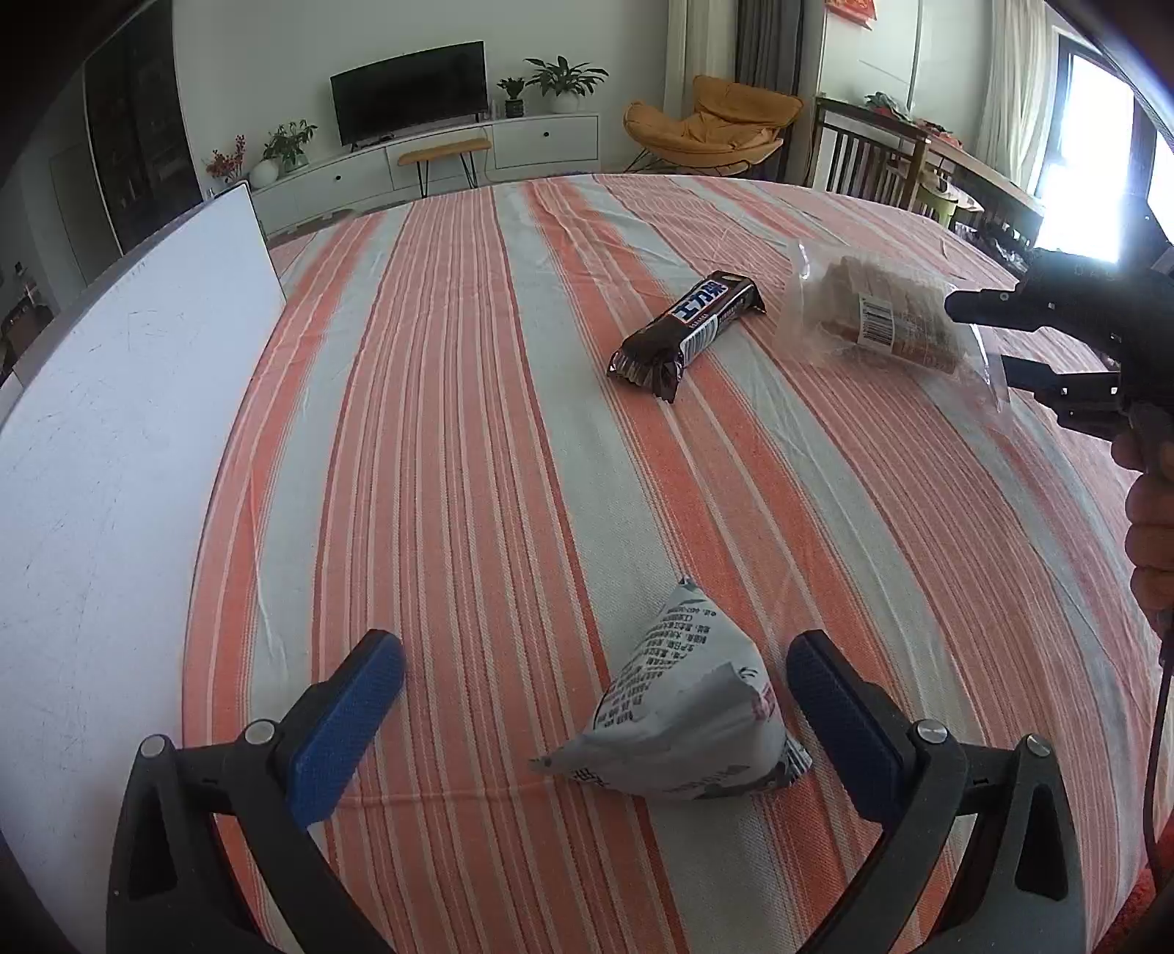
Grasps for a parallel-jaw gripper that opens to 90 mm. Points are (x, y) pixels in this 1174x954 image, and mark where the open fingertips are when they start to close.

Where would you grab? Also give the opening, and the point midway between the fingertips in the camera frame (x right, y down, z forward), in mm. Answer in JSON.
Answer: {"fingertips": [[652, 315], [732, 357]], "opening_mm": 46, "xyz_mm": [44, -76, 189]}

